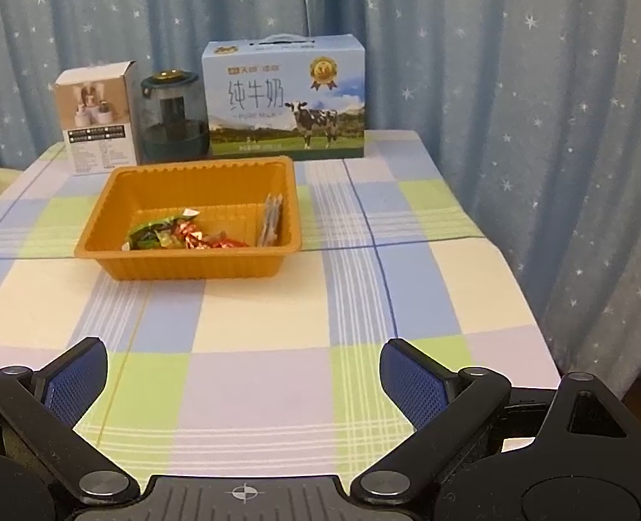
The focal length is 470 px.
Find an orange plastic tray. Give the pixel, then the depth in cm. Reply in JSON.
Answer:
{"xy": [117, 206], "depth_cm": 64.4}

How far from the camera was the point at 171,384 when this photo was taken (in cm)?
45.7

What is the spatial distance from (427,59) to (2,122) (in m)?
1.272

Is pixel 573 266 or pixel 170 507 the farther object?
pixel 573 266

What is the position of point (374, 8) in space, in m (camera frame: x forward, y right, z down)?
(0.843, 0.120, -0.485)

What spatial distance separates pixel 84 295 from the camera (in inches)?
21.87

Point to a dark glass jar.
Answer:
(174, 119)

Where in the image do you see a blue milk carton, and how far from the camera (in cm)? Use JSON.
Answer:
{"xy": [283, 100], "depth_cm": 78.5}

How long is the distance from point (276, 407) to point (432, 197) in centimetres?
44.6

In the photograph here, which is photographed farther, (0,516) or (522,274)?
(522,274)

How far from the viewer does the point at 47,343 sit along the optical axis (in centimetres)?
48.5

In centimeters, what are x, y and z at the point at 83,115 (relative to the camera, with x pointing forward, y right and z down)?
(74.9, -41.5, -25.7)

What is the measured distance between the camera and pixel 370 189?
0.767 metres

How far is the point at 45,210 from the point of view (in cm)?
70.9

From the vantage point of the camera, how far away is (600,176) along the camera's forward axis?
1027 mm

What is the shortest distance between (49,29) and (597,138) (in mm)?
1402

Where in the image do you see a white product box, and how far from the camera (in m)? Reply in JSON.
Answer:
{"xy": [99, 122], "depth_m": 0.764}

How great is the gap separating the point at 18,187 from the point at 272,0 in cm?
61.5

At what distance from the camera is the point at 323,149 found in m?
0.846

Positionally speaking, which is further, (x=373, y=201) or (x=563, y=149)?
(x=563, y=149)

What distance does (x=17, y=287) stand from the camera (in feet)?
1.831
